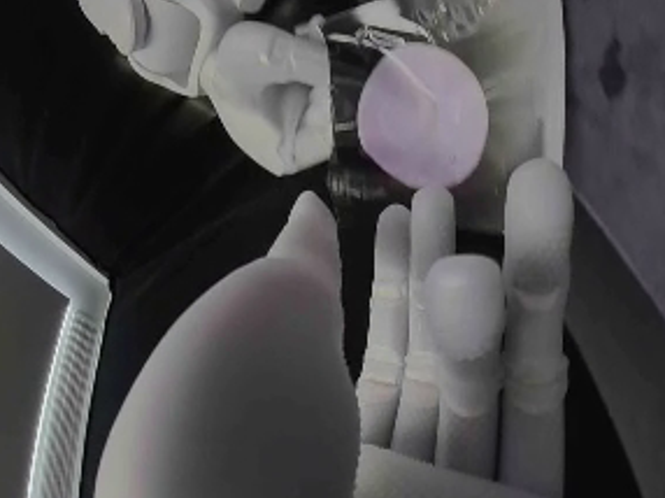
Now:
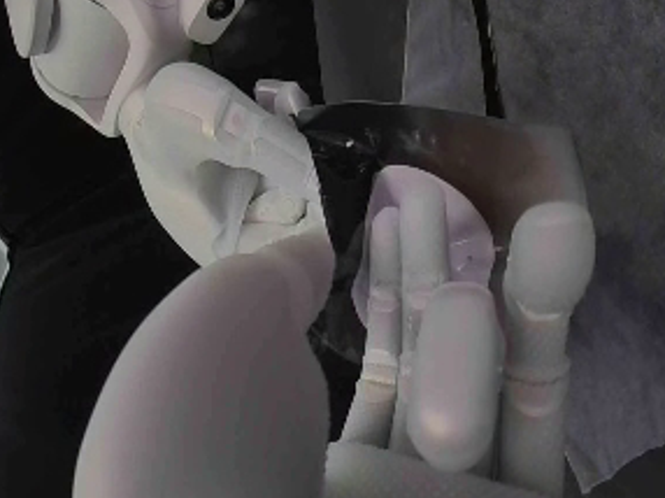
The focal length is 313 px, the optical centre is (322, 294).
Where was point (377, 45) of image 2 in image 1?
out of view
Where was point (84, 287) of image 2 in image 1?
[184, 294]
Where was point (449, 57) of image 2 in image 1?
out of view
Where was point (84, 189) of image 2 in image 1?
[171, 208]
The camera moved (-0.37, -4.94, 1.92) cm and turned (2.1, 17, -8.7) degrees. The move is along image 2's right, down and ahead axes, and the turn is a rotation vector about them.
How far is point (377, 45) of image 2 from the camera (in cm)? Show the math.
In image 1: out of view, so can't triangulate
Depth ≈ 32.6 cm
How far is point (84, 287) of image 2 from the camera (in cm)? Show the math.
In image 1: (184, 294)
Lens distortion: too large to triangulate
Depth ≈ 95.0 cm
